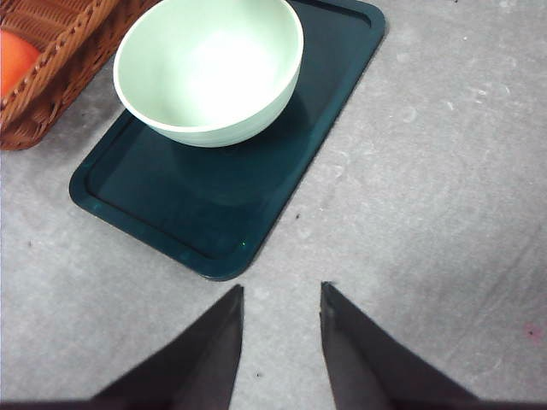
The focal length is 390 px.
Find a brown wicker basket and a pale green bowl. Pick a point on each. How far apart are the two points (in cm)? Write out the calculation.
Brown wicker basket: at (77, 33), depth ≈ 29.5 cm
Pale green bowl: at (208, 68), depth ≈ 31.8 cm
Offset in the image plane ≈ 9.7 cm
Depth offset = 31.8 - 29.5 = 2.3 cm
Straight-line distance = sqrt(offset in the image plane^2 + depth offset^2) = sqrt(9.7^2 + 2.3^2) = 10.0 cm
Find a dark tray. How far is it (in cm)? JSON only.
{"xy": [203, 205], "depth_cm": 28.6}
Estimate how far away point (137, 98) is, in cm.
27.2
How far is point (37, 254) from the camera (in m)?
0.29
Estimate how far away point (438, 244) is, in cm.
25.6
